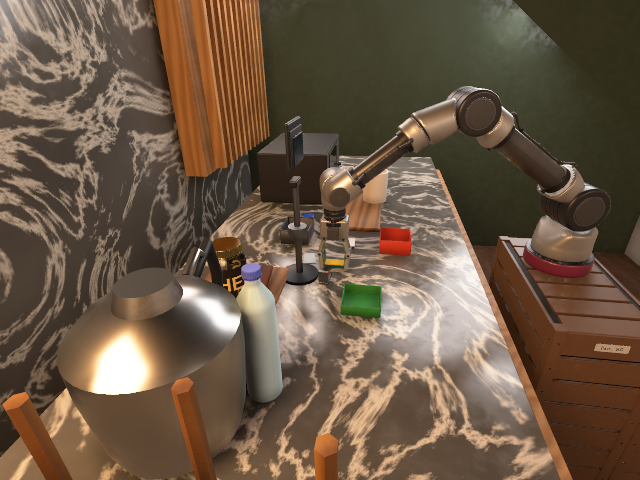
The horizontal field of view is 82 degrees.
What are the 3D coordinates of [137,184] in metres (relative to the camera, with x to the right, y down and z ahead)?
(-0.816, -0.248, 1.659)

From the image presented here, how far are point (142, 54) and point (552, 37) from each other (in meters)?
2.40

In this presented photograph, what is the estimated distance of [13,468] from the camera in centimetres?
60.1

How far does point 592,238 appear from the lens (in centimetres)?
101.2

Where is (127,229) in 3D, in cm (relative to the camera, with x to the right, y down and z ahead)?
(-83.5, -4.6, 161.0)

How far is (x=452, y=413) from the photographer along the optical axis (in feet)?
2.22

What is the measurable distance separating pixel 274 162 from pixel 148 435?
47.69 inches

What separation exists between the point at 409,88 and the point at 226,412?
2545 millimetres

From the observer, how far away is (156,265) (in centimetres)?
183.7

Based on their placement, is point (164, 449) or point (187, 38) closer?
point (164, 449)

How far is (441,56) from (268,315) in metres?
2.47

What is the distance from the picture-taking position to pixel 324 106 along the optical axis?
274.8 centimetres

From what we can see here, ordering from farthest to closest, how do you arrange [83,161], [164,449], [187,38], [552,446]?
[187,38]
[83,161]
[552,446]
[164,449]

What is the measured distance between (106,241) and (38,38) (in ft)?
2.35

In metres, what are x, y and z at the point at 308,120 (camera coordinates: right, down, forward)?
(-0.087, -0.905, 2.812)

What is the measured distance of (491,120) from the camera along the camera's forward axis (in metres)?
0.86

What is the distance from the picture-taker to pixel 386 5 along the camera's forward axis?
240.4 centimetres

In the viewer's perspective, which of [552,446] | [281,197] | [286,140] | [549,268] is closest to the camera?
[552,446]

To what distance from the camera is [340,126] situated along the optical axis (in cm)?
279.4

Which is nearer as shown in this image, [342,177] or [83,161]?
[342,177]

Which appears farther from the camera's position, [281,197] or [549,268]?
[281,197]

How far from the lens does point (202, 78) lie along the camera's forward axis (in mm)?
1848

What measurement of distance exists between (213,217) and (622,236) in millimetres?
3029
